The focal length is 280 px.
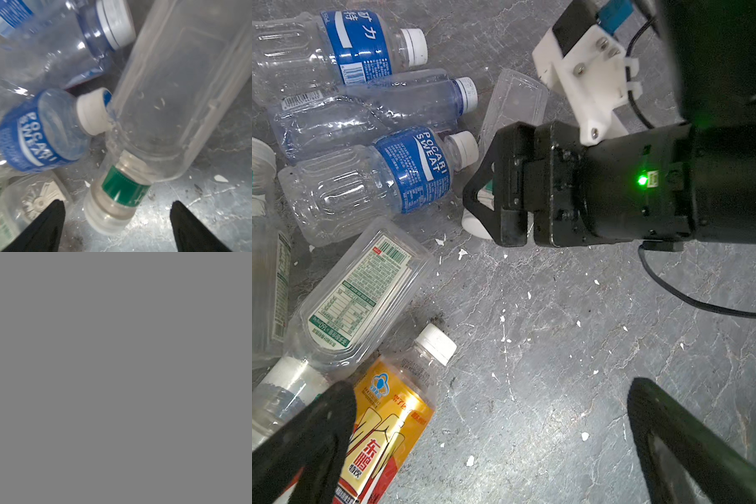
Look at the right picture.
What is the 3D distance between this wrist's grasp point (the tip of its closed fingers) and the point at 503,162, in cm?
12.0

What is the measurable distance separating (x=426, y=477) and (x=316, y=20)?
1.203 ft

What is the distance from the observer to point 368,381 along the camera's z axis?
0.195m

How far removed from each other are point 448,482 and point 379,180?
23.5 cm

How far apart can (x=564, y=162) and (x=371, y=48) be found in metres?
0.212

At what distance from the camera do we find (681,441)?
75 mm

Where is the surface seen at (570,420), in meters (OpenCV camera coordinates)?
(0.064, 0.151, 0.282)

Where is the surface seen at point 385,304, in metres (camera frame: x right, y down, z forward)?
(-0.084, 0.034, 0.198)

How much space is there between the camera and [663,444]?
85 mm

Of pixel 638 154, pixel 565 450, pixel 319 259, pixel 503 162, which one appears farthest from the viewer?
pixel 565 450

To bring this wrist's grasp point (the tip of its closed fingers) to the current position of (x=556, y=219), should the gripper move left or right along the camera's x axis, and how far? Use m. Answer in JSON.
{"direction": "right", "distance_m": 0.033}

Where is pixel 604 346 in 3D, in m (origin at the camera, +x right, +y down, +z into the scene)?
(0.108, 0.094, 0.312)

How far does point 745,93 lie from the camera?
0.297 feet

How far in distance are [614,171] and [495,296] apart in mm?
171

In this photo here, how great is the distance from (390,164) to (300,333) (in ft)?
0.417

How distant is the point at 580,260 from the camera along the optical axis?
32.6 cm

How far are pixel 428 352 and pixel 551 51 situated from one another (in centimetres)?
21.3

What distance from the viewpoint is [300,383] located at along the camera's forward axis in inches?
7.25

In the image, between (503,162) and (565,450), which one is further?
(565,450)

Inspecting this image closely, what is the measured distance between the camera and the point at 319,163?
8.11 inches

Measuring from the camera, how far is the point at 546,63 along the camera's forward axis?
0.594ft

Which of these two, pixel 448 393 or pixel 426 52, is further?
pixel 426 52

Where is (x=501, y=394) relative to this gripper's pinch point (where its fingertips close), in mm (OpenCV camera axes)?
(2, 76, 170)

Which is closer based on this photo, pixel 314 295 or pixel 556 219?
pixel 556 219

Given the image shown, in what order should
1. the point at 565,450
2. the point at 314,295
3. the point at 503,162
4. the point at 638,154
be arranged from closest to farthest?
the point at 638,154 < the point at 503,162 < the point at 314,295 < the point at 565,450

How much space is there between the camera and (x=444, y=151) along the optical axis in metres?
0.243

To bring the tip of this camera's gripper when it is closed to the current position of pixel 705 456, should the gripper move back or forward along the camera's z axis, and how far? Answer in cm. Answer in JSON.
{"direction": "back", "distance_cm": 2.9}
